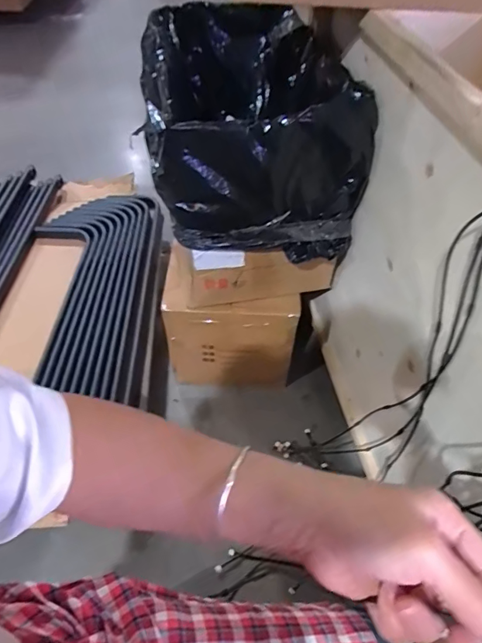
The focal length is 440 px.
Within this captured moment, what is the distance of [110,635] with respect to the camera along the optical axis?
0.35m

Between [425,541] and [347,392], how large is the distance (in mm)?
963

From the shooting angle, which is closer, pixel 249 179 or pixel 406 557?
pixel 406 557

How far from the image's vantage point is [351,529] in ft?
0.70

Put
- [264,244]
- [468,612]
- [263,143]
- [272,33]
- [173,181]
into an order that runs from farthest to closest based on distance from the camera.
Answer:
[272,33], [264,244], [173,181], [263,143], [468,612]

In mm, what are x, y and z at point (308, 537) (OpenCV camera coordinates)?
(35, 113, 227)

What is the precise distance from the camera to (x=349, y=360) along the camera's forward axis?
41.33 inches

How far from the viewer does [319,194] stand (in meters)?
0.79

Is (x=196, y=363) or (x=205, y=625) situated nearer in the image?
(x=205, y=625)

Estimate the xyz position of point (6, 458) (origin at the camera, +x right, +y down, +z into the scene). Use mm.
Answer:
(-125, 73, 230)

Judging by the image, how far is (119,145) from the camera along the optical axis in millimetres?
2042

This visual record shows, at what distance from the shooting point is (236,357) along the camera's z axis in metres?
1.10

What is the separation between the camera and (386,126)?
73.7 cm

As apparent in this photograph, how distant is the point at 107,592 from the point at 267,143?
0.62 meters

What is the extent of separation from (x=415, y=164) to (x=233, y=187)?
289mm

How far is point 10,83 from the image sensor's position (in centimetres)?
217.0

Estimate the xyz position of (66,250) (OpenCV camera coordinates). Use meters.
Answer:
(-0.570, -0.231, 1.427)

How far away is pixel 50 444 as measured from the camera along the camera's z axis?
25.6cm

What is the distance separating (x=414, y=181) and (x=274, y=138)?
0.733 ft

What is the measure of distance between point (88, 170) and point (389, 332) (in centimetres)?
176.7

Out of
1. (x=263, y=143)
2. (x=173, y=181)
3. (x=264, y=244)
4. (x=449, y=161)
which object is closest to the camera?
(x=449, y=161)

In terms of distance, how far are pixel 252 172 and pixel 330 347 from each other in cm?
55.9

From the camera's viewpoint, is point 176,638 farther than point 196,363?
No
